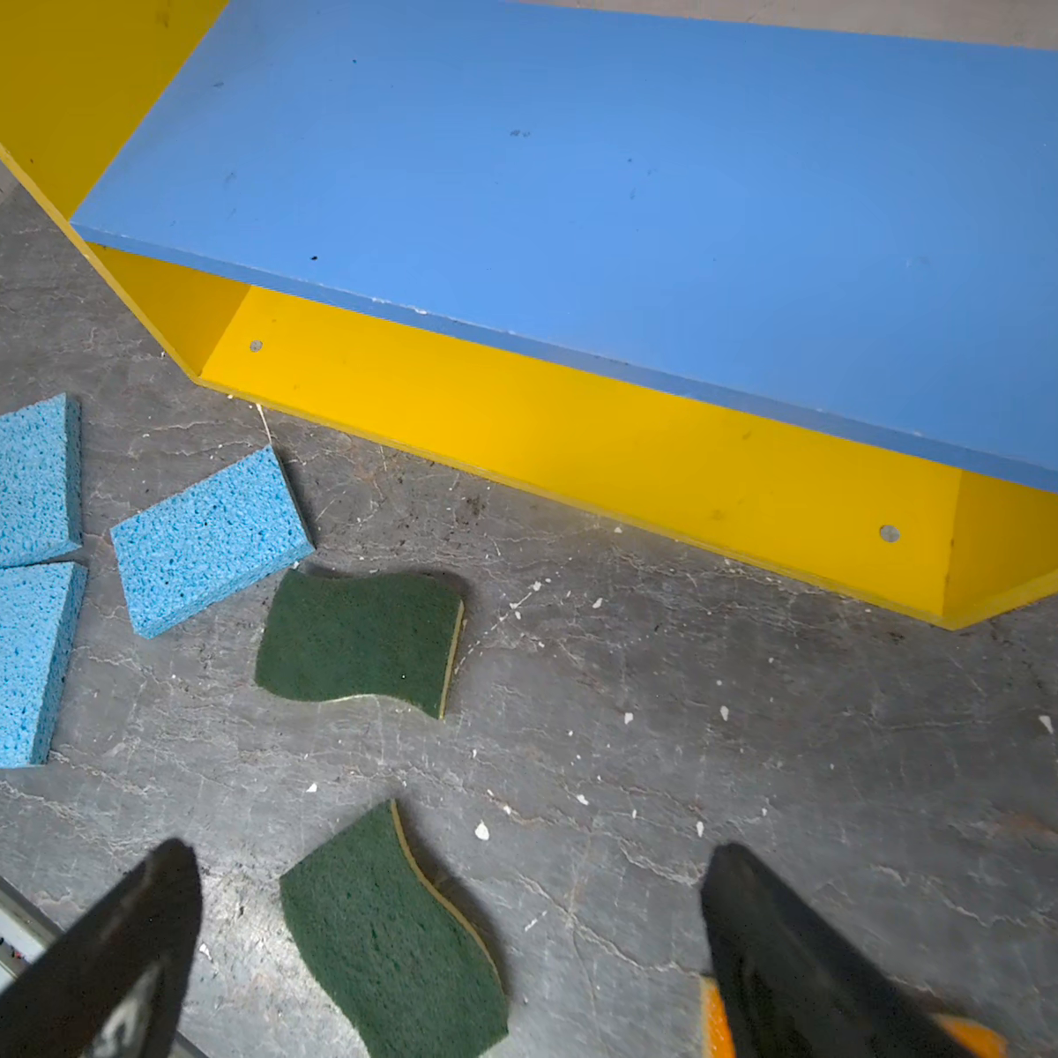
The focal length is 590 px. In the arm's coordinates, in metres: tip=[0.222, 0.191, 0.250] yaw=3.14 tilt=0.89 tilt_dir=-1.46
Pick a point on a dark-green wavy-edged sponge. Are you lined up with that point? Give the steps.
Dark-green wavy-edged sponge: at (394, 953)
Spot straight below the gripper: (524, 833)
Offset right in the picture ≈ -0.063 m
Offset up in the picture ≈ -0.048 m
Picture right, in the arm's axes = (cos(yaw), sin(yaw)) = (cos(3.14), sin(3.14)) = (-1.000, 0.002)
Picture up, in the arm's axes = (-sin(yaw), cos(yaw)) = (-0.002, -1.000)
Move = offset right * picture right + offset up * picture up = -0.063 * (-1.000, 0.002) + (-0.048) * (-0.002, -1.000) = (0.063, 0.048) m
Goal = tip + move = (0.222, 0.191) + (0.063, 0.048) = (0.285, 0.239) m
Distance to move = sqrt(0.063^2 + 0.048^2) = 0.079 m
Lined up (within 0.02 m)? 0.079 >= 0.02, so no
